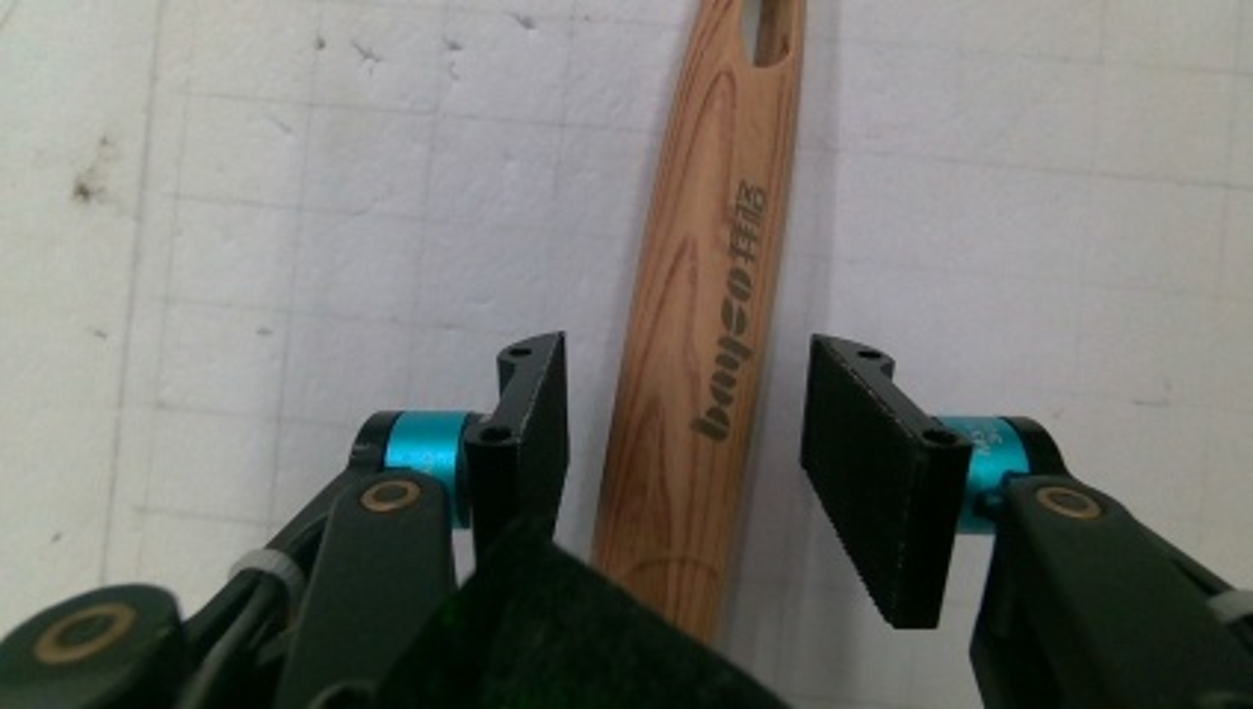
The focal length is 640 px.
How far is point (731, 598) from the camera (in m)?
0.114
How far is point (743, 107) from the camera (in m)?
0.107
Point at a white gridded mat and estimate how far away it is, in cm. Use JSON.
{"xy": [267, 223], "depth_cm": 11.8}
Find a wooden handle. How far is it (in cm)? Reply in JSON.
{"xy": [710, 317], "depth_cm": 10.4}
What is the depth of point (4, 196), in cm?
11.9
